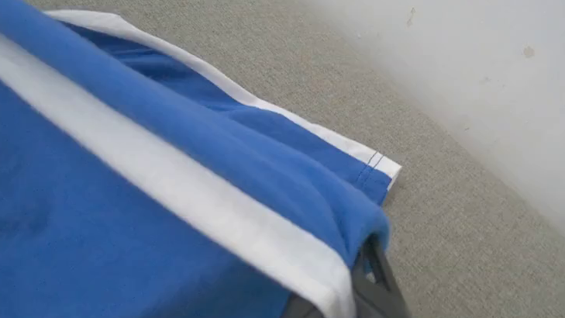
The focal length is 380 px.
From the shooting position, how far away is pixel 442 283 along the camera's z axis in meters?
0.218

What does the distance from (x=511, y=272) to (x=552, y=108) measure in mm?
170

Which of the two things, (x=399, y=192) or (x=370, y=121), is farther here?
(x=370, y=121)

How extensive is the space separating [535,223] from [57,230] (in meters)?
0.308

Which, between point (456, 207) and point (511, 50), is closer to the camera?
point (456, 207)

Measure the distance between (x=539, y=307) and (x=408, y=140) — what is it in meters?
0.149

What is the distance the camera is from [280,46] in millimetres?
337

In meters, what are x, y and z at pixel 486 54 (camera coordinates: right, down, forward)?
(0.190, -0.099, 0.337)

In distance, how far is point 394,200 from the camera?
9.90 inches

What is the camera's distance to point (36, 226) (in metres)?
0.201

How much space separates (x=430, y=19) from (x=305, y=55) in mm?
139

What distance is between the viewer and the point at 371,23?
43.0 cm

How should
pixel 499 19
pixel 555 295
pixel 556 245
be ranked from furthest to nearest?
pixel 499 19
pixel 556 245
pixel 555 295

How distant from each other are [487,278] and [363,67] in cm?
20.7

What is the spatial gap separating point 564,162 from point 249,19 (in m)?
0.319

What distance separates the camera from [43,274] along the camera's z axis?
19.1cm

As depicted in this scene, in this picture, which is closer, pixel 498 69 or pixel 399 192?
pixel 399 192

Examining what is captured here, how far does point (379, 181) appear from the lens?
0.829 ft

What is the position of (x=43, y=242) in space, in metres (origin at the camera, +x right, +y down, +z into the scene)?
(-0.113, 0.040, 0.198)

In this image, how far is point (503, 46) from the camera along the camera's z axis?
32.1 cm

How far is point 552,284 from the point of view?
231 mm

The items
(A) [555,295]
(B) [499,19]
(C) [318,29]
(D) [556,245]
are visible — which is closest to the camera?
(A) [555,295]

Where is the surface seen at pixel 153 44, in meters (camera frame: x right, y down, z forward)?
(-0.088, -0.078, 0.285)
